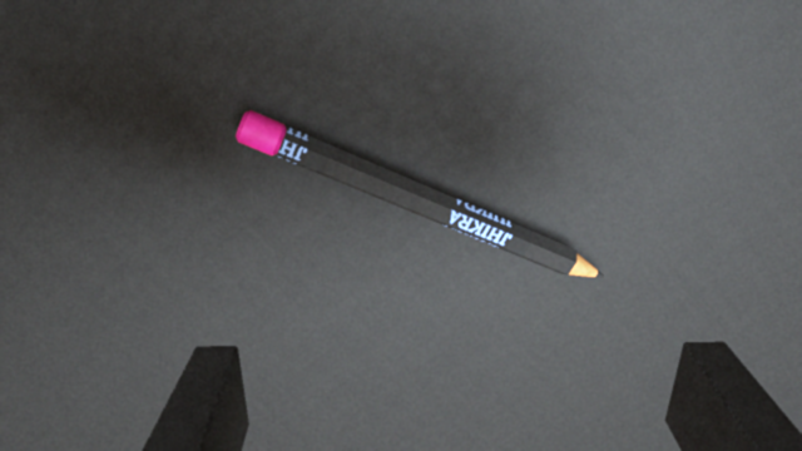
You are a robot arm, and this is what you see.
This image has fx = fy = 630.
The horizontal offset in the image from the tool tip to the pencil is 7 mm to the left.
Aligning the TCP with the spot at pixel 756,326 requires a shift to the right.
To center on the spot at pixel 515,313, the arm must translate right.
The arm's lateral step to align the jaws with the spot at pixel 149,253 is 79 mm to the left.
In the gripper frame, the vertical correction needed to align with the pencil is 3 mm up.
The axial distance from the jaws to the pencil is 69 mm.
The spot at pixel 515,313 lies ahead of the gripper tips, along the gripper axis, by 78 mm.
